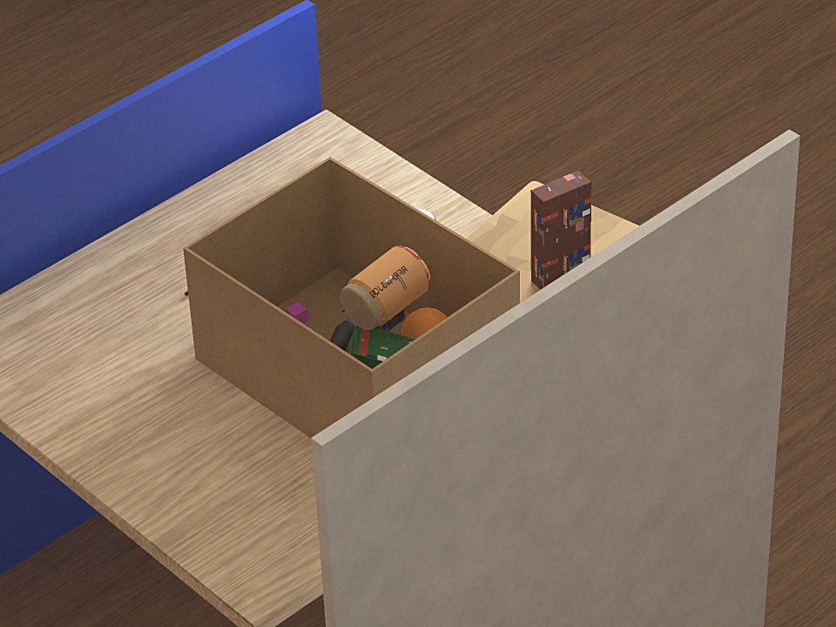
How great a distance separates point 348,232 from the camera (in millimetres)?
4329

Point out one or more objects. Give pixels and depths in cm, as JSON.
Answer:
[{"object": "jar", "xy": [385, 287], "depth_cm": 402.8}, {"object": "block", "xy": [298, 312], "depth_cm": 429.2}]

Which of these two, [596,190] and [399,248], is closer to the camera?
[399,248]

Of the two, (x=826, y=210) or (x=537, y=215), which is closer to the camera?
(x=537, y=215)

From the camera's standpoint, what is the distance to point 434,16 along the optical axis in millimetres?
5973

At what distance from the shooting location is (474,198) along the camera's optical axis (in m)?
5.496

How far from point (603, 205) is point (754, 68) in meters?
0.554

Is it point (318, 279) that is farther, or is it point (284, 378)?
point (318, 279)

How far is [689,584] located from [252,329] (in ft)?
2.560

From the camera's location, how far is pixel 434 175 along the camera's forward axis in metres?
5.555

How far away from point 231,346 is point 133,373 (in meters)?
0.180

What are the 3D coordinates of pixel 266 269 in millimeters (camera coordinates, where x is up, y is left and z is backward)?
(67, 233, -4275)

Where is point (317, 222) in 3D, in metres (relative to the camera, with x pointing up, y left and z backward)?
(0.141, 0.156, -4.315)

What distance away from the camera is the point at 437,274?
4.205 metres

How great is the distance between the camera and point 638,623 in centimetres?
419.3

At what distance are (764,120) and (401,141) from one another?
0.737 meters

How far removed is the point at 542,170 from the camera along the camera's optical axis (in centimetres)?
555.7

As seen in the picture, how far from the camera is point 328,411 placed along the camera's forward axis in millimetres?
4038
